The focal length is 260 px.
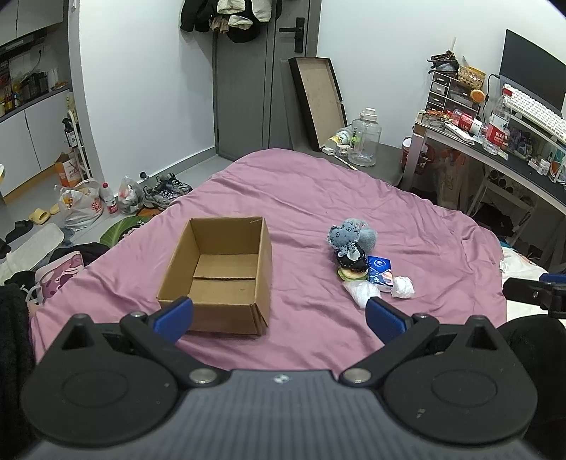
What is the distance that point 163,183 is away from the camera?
135.9 cm

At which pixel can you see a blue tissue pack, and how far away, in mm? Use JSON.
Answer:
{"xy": [380, 270], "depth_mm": 478}

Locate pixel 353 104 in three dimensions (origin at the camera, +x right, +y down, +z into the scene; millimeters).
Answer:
(365, -652, 1157)

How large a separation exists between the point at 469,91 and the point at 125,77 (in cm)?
161.0

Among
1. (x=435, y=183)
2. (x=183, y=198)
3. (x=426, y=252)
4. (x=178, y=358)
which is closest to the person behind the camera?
(x=178, y=358)

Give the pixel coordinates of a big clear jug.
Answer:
(364, 140)

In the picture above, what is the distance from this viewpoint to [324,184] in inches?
29.78

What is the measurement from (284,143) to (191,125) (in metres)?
0.65

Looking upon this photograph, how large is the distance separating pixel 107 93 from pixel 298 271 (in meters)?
1.33

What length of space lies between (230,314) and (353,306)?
0.675 ft

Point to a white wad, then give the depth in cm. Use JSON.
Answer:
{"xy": [403, 287], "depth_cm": 45.0}

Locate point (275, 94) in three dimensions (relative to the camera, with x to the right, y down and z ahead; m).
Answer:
(-0.026, -0.816, 1.369)

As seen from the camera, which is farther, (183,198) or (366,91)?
(366,91)

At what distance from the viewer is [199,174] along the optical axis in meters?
1.69

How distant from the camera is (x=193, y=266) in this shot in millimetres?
496

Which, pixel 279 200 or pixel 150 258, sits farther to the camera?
pixel 279 200

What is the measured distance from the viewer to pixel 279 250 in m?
0.55

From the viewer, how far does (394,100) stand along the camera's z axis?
103.0 cm

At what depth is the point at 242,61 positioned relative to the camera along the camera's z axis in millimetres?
1349

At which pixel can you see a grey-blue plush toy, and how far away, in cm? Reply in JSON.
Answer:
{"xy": [348, 235], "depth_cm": 47.5}

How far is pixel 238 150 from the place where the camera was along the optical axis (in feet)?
5.86
